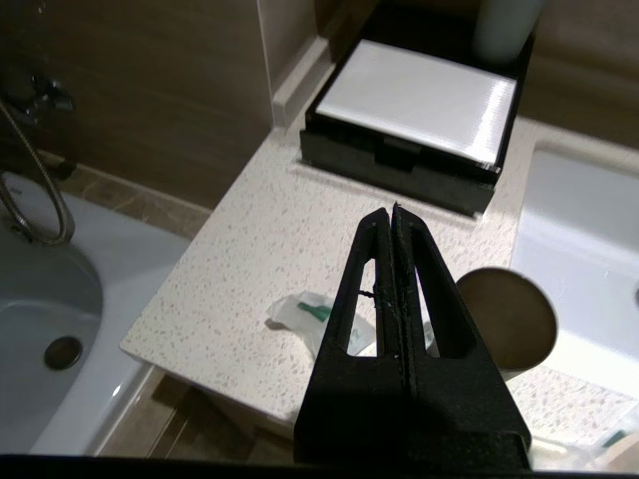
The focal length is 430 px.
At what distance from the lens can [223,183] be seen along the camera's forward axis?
73.6 cm

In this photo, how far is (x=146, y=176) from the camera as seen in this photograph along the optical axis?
0.84 metres

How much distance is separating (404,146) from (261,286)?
20.5 centimetres

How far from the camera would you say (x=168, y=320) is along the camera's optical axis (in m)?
0.41

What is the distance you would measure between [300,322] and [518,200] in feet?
0.94

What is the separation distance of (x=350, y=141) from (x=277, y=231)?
124 millimetres

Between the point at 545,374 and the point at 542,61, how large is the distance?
1.389 feet

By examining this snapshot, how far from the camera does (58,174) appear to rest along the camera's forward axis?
36.15 inches

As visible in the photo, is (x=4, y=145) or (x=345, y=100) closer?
(x=345, y=100)

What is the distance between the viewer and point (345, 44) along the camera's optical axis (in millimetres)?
604

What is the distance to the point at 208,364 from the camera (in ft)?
1.28

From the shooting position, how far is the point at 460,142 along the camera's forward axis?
44.0 cm

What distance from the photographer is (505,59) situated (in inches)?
20.06

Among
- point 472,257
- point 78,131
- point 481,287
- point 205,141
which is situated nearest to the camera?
point 481,287

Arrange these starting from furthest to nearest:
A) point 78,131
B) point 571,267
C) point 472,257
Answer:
1. point 78,131
2. point 571,267
3. point 472,257

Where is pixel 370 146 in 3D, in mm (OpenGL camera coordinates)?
(55, 98, -451)

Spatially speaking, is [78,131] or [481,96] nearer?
[481,96]

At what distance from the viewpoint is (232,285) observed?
1.420ft

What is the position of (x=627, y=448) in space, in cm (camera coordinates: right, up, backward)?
(25.3, -17.2, -32.6)

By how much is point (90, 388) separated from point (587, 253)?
27.92 inches

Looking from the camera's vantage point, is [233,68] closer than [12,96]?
Yes

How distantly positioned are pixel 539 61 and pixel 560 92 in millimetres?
52

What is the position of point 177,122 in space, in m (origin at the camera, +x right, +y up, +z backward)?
(-0.204, 0.171, -0.640)
